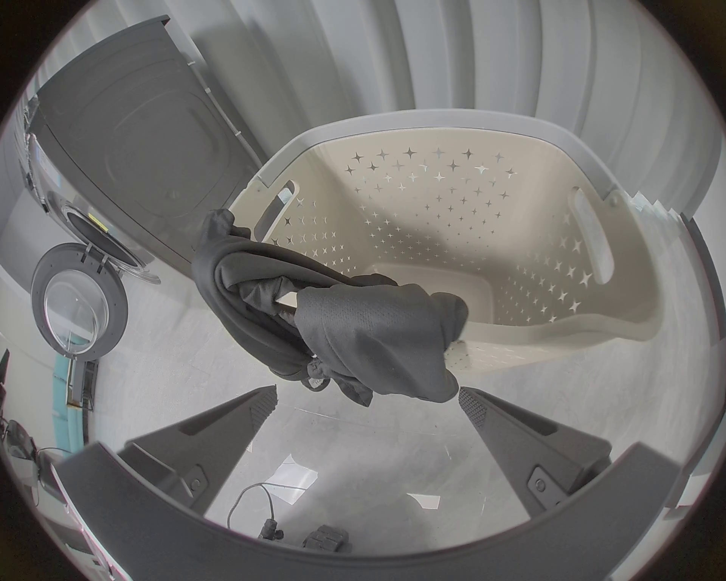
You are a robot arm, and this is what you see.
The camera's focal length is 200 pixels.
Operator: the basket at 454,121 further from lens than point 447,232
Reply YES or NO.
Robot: NO.
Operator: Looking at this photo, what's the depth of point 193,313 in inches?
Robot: 27.0 inches.
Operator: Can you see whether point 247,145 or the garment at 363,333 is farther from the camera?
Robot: Point 247,145.
